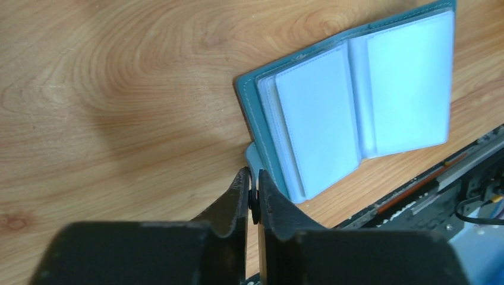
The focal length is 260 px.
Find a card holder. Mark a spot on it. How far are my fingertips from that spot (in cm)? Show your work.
Where the fingertips would meet: at (254, 175), depth ≈ 14.9 cm
Card holder: at (345, 103), depth ≈ 17.6 cm
Forward = object depth - fingertip depth = 17.6 - 14.9 = 2.7 cm
Right of the fingertips ≈ 6.2 cm
Down from the fingertips ≈ -4.6 cm
Total distance = sqrt(forward^2 + right^2 + down^2) = sqrt(2.7^2 + 6.2^2 + (-4.6)^2) = 8.2 cm
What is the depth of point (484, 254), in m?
0.47
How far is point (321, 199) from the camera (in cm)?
21.3
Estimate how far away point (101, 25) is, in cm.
11.0
